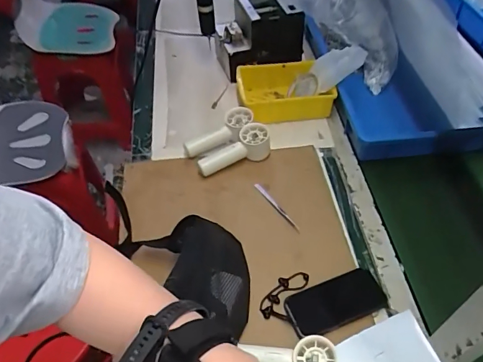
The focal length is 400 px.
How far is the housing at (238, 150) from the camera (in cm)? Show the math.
Opposite edges: (197, 162), (269, 140)
Physical size across the line of sight: about 14.6 cm
Size in pixels = sqrt((269 - 197)^2 + (162 - 140)^2) = 75 px
Depth = focal length * physical size / size in pixels = 400 * 14.6 / 75 = 77.9 cm
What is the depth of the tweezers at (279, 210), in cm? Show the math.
Opposite edges: (255, 183), (299, 231)
Physical size across the line of sight: about 11.8 cm
Size in pixels = sqrt((299 - 255)^2 + (231 - 183)^2) = 65 px
Depth = focal length * physical size / size in pixels = 400 * 11.8 / 65 = 72.6 cm
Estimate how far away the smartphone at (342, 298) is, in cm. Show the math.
Opposite edges: (290, 322), (378, 284)
Physical size across the line of sight: about 14.7 cm
Size in pixels = sqrt((378 - 290)^2 + (322 - 284)^2) = 96 px
Depth = focal length * physical size / size in pixels = 400 * 14.7 / 96 = 61.2 cm
